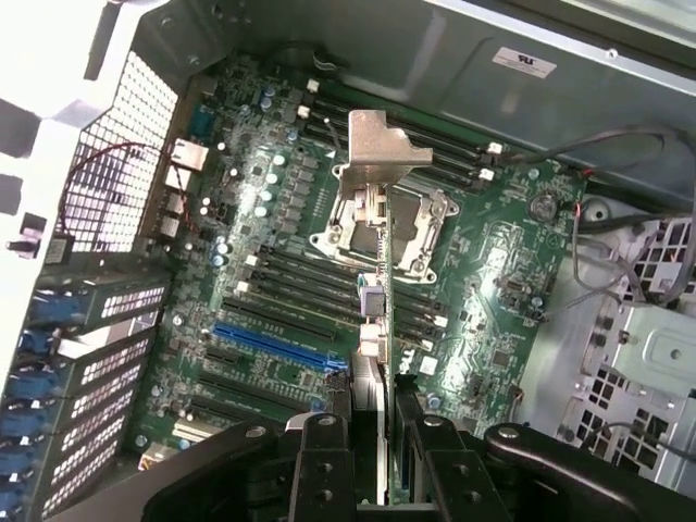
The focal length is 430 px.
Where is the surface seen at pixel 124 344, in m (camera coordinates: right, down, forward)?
(-0.146, 0.051, 0.280)

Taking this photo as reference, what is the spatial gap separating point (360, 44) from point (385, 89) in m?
0.06

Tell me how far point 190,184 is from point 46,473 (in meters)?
0.19

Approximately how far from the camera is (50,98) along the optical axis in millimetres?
342

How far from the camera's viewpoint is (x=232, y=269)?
12.88 inches

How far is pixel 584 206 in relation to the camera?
34.8 centimetres

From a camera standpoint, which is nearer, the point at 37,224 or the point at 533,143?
the point at 37,224

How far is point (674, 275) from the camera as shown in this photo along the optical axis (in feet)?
0.99

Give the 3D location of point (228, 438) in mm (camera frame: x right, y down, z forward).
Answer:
(-27, 40, 98)

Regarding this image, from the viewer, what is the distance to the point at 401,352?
1.099 ft

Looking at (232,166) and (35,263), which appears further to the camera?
(232,166)

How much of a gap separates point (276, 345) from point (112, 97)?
0.648 ft

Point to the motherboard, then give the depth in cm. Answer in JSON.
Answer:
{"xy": [489, 272], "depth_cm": 33.4}

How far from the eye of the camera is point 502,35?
20.6 centimetres

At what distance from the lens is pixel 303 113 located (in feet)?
1.01

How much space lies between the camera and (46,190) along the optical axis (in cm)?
17.9

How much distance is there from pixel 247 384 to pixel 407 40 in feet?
0.86

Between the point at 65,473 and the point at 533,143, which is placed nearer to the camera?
the point at 65,473
